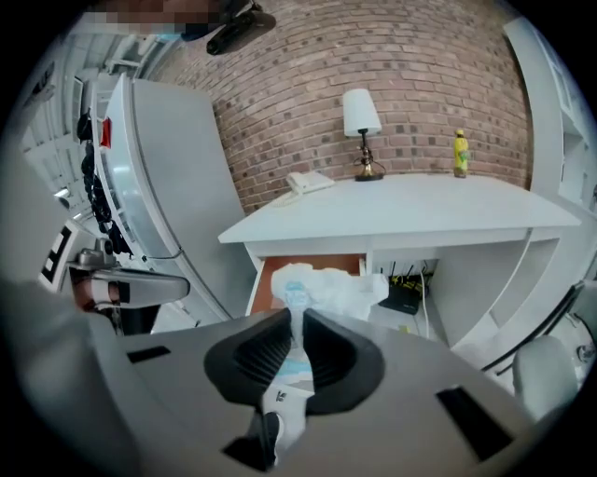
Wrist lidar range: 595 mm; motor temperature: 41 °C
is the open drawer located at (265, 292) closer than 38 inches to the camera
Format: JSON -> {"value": true}
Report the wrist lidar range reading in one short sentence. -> The wrist lidar range reads 595 mm.
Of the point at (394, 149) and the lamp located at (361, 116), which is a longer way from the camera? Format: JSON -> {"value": "point at (394, 149)"}
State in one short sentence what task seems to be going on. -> The gripper seems to be putting a white, soft item into a drawer or taking it out.
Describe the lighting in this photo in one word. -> Bright
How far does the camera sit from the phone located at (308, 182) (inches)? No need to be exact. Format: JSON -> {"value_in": 21}
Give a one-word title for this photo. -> Workspace
